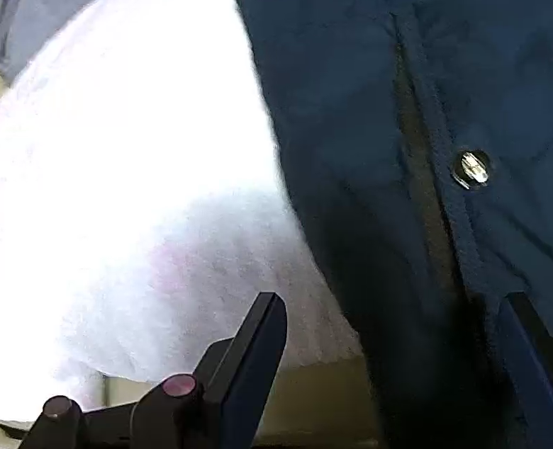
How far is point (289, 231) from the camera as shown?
0.562ft

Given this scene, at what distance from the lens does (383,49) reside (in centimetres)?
16.3

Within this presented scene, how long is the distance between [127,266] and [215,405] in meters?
0.14

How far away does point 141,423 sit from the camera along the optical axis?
7.1 centimetres

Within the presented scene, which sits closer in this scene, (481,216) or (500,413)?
(500,413)

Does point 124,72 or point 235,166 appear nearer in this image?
point 235,166

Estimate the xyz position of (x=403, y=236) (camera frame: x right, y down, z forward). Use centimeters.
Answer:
(4.0, 0.4, 13.4)

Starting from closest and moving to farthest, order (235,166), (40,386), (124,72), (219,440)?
(219,440)
(235,166)
(40,386)
(124,72)

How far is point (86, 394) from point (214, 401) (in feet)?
0.62

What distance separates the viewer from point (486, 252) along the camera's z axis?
12.0 cm

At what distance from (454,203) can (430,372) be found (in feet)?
0.17

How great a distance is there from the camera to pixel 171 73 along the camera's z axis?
0.833 ft

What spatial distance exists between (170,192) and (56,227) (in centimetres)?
10.5

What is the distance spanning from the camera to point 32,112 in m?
0.37

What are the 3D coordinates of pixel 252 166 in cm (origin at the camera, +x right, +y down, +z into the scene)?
(-1.1, -2.5, 19.1)

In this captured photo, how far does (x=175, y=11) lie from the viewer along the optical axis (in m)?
0.30

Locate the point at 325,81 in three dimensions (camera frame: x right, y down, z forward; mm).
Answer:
(19, -58, 171)

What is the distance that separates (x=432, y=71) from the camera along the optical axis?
148 millimetres

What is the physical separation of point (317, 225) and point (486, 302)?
0.07 metres

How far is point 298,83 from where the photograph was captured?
0.18m

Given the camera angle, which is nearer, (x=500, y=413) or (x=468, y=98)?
(x=500, y=413)

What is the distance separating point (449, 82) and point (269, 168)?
8.3 centimetres

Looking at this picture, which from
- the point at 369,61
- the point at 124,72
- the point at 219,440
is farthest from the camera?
the point at 124,72
